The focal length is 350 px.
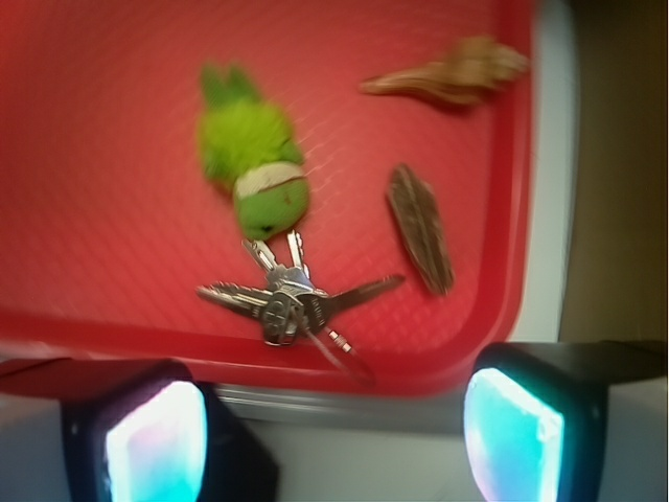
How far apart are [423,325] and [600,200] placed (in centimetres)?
11.8

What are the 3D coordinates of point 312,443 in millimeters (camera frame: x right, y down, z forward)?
(-3, 103, 187)

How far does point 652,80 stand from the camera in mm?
144

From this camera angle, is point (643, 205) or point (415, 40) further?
point (415, 40)

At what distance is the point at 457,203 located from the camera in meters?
0.185

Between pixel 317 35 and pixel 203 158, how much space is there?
0.095m

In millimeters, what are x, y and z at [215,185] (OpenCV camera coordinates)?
(-52, -36, 175)

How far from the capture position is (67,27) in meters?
0.165

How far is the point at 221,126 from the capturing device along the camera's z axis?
0.143 metres

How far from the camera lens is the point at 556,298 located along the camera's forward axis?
0.638ft

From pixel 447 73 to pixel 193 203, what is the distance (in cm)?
14.2

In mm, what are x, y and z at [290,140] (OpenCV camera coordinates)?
(-12, -50, 149)

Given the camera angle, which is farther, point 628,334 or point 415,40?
point 415,40

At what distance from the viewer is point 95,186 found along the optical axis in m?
0.168

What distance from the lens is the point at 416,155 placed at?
0.182m

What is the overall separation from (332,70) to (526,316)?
17.3 cm

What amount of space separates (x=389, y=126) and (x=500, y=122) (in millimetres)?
62

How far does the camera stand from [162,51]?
0.562ft

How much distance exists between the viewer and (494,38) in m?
0.184

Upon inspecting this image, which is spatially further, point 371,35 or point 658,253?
point 371,35

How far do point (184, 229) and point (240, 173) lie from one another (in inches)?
1.99
